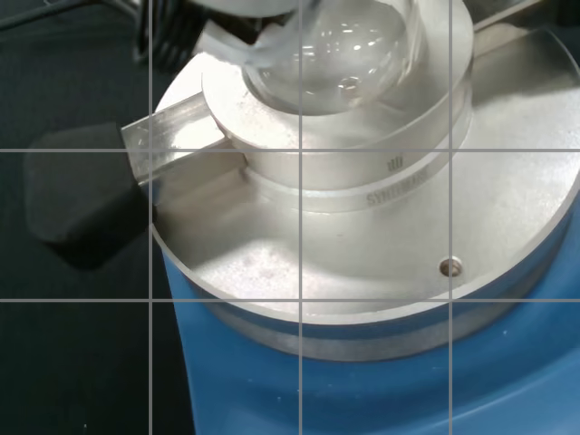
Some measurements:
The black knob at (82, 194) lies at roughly 15.4 centimeters from the camera.
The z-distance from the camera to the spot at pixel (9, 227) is 31.2 centimeters.
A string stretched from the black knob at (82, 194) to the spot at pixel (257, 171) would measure 4.9 centimeters.
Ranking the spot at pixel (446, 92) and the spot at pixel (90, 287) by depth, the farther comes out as the spot at pixel (90, 287).
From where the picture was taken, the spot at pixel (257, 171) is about 16.2 centimeters away.
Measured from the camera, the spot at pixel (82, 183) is 15.6 centimeters away.
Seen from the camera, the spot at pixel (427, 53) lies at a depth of 15.0 centimeters.
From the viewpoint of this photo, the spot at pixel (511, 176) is 15.6 centimeters away.
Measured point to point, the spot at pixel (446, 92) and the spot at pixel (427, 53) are 1.5 centimeters apart.
